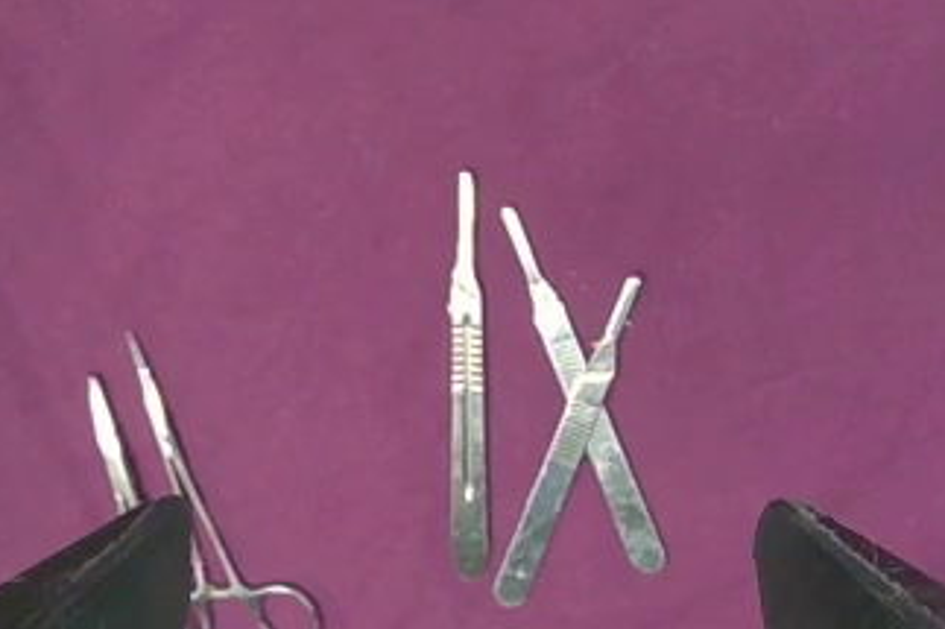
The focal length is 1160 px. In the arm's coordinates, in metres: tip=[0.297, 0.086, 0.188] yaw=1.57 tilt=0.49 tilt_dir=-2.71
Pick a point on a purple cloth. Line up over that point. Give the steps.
Purple cloth: at (39, 36)
Spot straight below the gripper: (624, 184)
Error right in the image ≈ -0.163 m
Error up in the image ≈ 0.035 m
Image right, in the arm's axes = (cos(yaw), sin(yaw)) = (cos(1.57), sin(1.57)) = (0.001, 1.000)
Image up, in the arm's axes = (-sin(yaw), cos(yaw)) = (-1.000, 0.001)
Move = error right × image right + error up × image up = -0.163 × (0.001, 1.000) + 0.035 × (-1.000, 0.001) = (-0.035, -0.163) m
Goal = tip + move = (0.297, 0.086) + (-0.035, -0.163) = (0.262, -0.077) m
Length of the move = √((-0.035)² + (-0.163)²) = 0.167 m
Lined up to begin with (within 0.02 m)? 0.167 ≥ 0.02, so no
